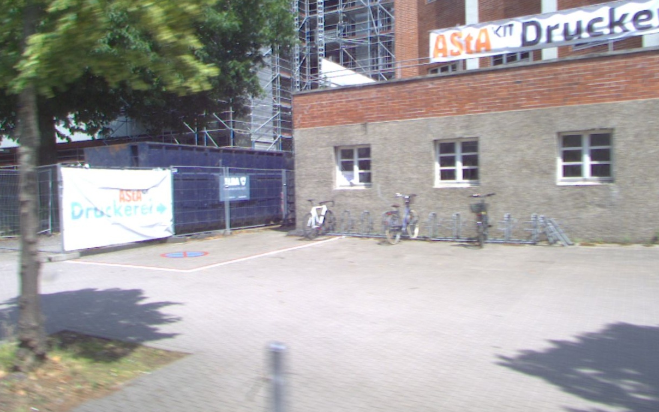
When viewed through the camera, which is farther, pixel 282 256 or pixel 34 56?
pixel 282 256

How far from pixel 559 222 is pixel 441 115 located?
379 centimetres

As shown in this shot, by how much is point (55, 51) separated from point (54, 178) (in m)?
8.71

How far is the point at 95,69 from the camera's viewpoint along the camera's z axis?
4.55m

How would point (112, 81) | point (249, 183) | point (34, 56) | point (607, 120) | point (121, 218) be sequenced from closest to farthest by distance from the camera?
point (34, 56) → point (112, 81) → point (607, 120) → point (121, 218) → point (249, 183)

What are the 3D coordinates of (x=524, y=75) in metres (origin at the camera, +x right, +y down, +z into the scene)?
(4.62, -2.99, 12.78)

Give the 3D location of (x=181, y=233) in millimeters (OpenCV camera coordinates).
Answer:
(-4590, 823, 16469)

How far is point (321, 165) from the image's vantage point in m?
15.6

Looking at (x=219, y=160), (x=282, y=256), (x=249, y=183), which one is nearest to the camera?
(x=282, y=256)

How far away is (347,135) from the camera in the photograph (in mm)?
15084

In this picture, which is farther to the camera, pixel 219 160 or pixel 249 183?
pixel 249 183

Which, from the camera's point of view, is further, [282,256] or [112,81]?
[282,256]

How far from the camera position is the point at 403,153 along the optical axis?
14.3 m

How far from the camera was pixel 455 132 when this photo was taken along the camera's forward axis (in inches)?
536

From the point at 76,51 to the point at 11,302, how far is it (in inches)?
167

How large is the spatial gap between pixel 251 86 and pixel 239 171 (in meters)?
8.95

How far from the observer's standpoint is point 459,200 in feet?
44.8

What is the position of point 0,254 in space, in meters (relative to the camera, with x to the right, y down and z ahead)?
(-7.81, 1.11, 12.56)

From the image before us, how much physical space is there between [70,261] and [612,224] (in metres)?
11.8

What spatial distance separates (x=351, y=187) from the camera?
50.3 ft

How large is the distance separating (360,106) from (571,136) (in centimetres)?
539

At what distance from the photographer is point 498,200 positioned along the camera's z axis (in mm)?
13175

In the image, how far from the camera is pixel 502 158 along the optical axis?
1309 cm
